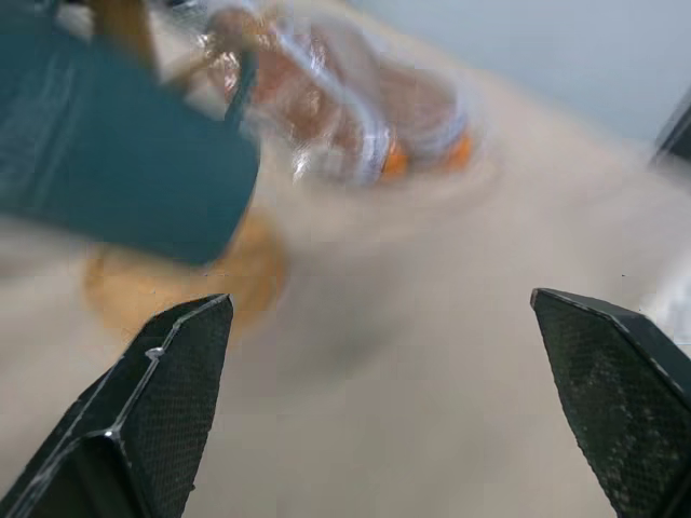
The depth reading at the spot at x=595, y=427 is 76 millimeters.
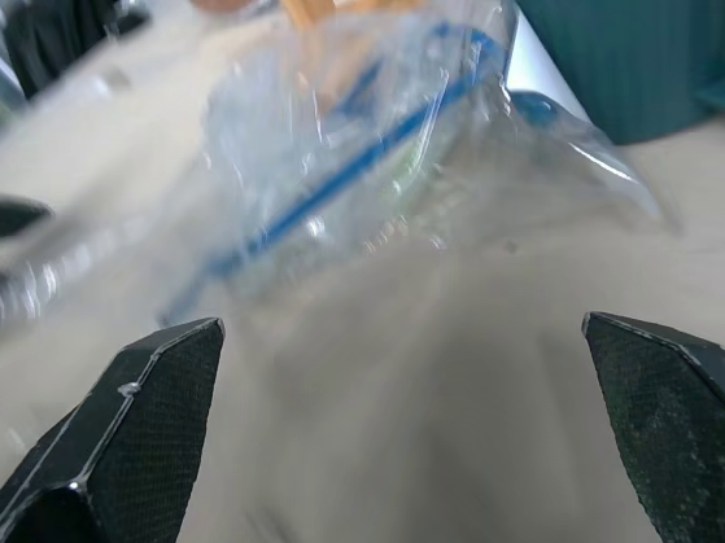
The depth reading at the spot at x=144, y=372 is 70 millimeters.
